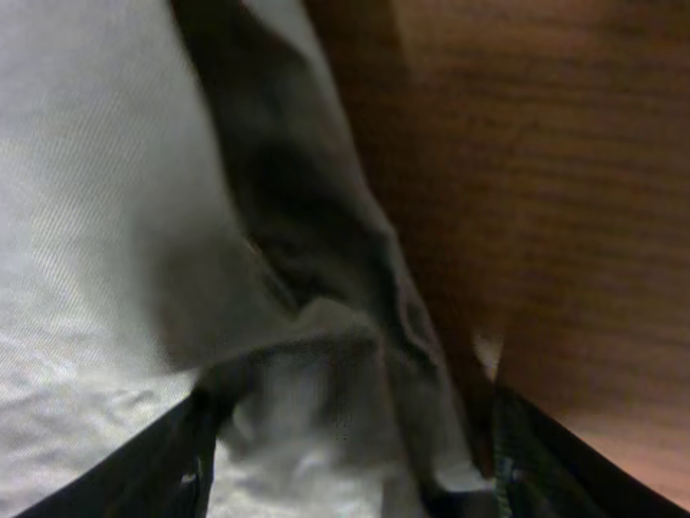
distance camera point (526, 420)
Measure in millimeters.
approx. 79 millimeters
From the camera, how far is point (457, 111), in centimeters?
approx. 7.8 centimeters
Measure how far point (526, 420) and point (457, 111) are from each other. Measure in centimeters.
approx. 5.4 centimeters
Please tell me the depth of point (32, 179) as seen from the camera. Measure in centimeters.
approx. 8.9 centimeters
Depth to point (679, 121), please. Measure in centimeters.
approx. 7.3 centimeters
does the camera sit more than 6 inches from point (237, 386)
nope
